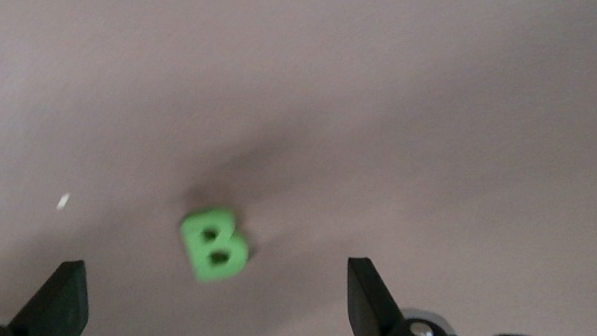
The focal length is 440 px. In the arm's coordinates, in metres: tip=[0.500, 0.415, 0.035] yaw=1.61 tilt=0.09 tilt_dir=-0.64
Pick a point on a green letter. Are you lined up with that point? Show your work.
Green letter: pixel (216, 249)
Going straight down, the gripper lands at: (224, 227)
Error right in the image ≈ -0.004 m
Error up in the image ≈ -0.011 m
Image right, in the arm's axes = (cos(yaw), sin(yaw)) = (cos(1.61), sin(1.61)) = (-0.039, 0.999)
Image up, in the arm's axes = (-sin(yaw), cos(yaw)) = (-0.999, -0.039)
Move = error right × image right + error up × image up = -0.004 × (-0.039, 0.999) + (-0.011) × (-0.999, -0.039) = (0.011, -0.004) m
Goal = tip + move = (0.500, 0.415) + (0.011, -0.004) = (0.511, 0.411) m
Length of the move = √(0.011² + (-0.004)²) = 0.012 m
Lined up (within 0.02 m)? 0.012 < 0.02, so yes
